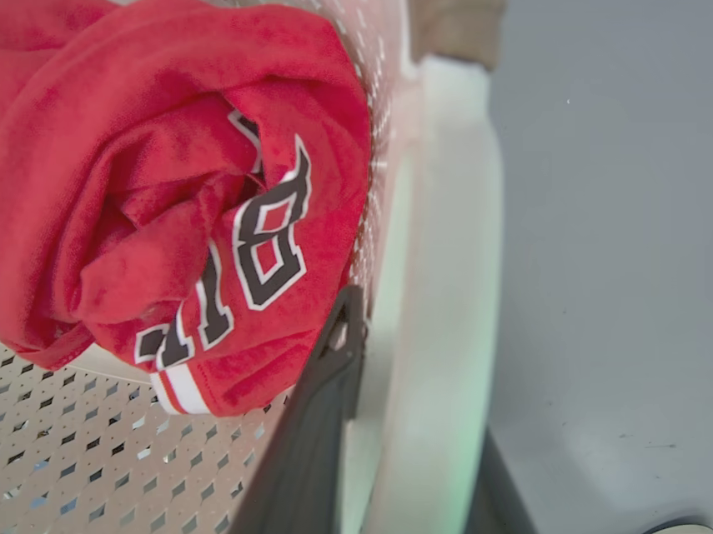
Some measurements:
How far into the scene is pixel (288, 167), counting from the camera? approx. 14.2 cm
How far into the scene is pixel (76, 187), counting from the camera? approx. 13.6 cm
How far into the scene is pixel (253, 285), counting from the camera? approx. 15.4 cm
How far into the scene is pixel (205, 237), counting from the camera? approx. 14.9 cm
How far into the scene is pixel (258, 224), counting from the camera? approx. 14.8 cm
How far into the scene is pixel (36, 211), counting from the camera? approx. 13.6 cm
